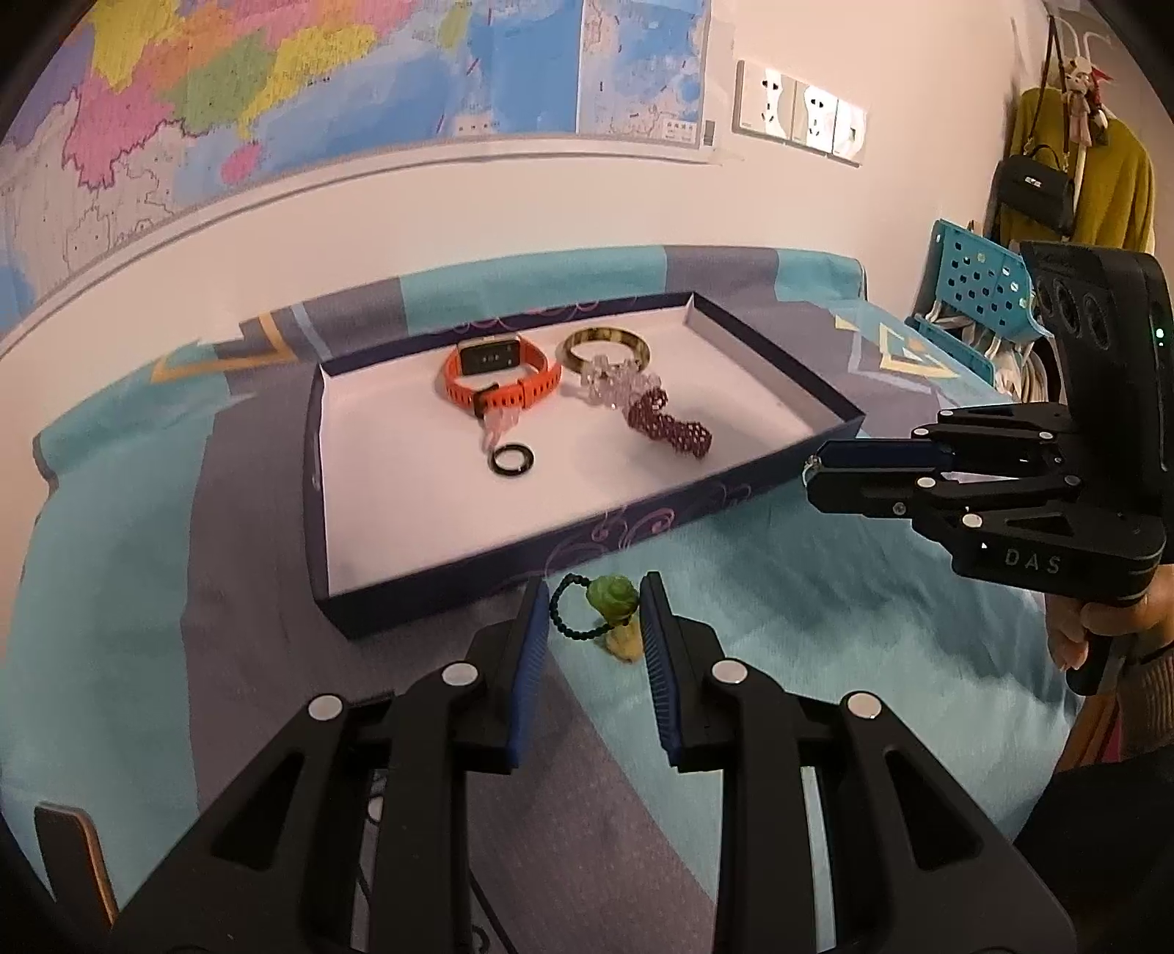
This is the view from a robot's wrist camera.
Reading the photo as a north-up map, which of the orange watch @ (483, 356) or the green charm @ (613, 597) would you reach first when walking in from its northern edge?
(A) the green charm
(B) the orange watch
(B)

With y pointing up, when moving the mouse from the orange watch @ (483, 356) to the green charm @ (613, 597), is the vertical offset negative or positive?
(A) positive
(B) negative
(B)

